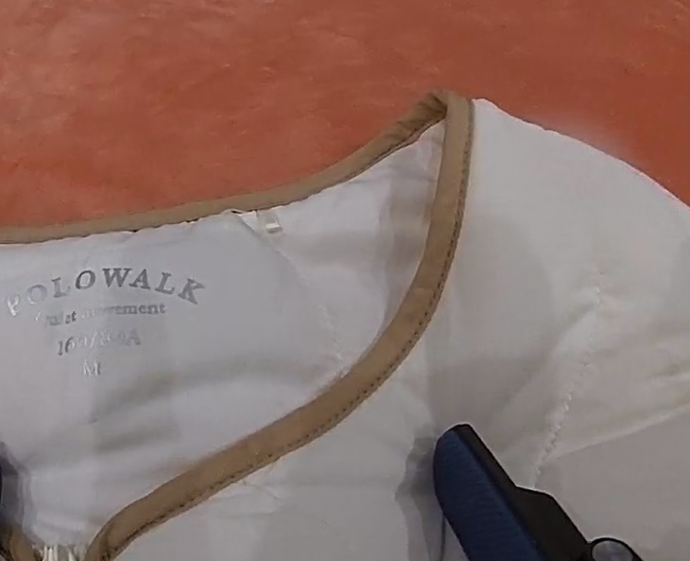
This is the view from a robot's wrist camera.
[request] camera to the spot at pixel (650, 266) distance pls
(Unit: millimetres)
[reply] 128 millimetres from the camera.
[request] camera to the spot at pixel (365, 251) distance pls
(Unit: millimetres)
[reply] 133 millimetres from the camera.
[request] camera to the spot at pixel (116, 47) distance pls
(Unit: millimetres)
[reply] 191 millimetres from the camera.
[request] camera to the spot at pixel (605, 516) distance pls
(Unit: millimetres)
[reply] 103 millimetres from the camera.
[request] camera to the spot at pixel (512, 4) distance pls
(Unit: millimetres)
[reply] 256 millimetres from the camera.
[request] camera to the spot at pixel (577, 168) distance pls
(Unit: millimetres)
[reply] 131 millimetres from the camera.
